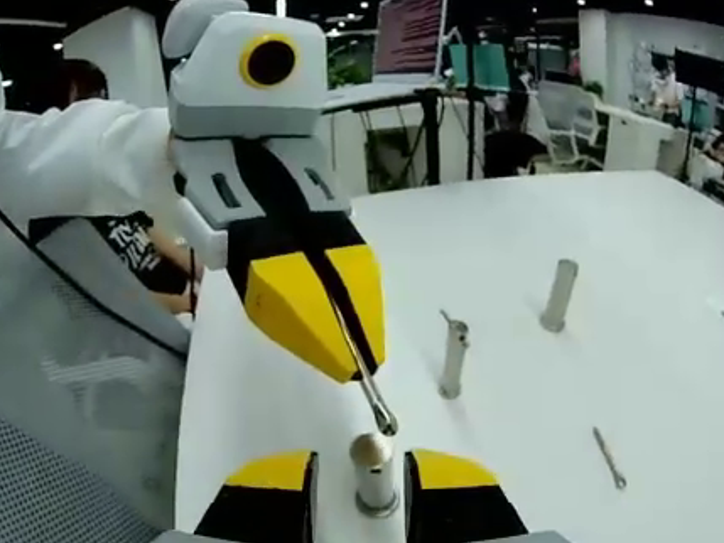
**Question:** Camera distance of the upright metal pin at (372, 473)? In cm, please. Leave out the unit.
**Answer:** 14.3

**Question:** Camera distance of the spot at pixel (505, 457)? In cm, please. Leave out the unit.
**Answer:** 19.4

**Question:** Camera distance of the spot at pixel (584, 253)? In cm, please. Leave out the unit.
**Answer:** 40.0

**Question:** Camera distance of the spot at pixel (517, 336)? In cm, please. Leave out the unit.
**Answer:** 29.0

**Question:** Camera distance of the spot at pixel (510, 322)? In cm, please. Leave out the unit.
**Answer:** 30.6

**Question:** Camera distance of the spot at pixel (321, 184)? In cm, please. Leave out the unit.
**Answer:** 16.5

